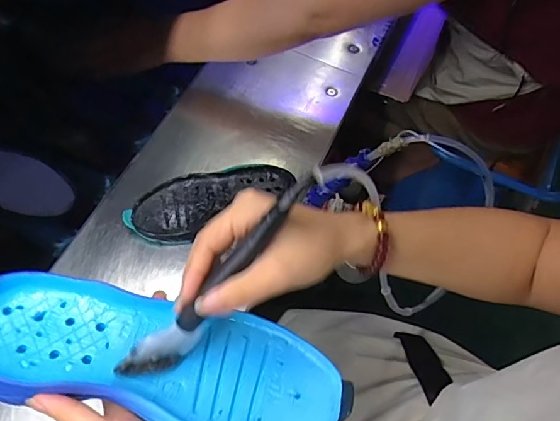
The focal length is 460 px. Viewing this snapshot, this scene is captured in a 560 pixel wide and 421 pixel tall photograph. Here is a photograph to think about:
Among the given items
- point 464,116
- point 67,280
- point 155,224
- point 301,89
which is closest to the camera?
point 67,280

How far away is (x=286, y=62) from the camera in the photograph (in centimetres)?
74.8

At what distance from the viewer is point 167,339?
294mm

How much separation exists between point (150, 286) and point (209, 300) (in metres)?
0.308

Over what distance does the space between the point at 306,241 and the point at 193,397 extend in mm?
130

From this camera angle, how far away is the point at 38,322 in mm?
317

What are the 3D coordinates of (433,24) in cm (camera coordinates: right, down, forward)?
(26.7, -32.1, 79.9)

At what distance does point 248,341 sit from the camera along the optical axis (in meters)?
0.338

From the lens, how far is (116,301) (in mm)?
328

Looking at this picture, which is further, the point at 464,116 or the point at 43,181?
the point at 464,116

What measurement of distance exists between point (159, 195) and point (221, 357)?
1.012 ft

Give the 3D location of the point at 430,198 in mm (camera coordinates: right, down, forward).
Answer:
(415, -34, 1273)

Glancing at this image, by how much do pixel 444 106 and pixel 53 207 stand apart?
0.680 meters

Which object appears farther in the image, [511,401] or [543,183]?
[543,183]

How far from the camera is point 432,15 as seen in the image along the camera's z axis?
0.770 metres

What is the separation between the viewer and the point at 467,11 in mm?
677

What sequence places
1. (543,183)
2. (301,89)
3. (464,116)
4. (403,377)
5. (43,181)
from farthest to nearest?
(543,183)
(464,116)
(301,89)
(43,181)
(403,377)

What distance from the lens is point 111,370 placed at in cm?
30.2

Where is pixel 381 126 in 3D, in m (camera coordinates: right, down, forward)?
(0.226, -0.185, 1.024)

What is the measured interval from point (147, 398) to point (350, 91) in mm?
579

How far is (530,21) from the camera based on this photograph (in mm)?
657

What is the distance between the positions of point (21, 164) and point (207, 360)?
17.90 inches

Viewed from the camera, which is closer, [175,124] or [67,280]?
[67,280]
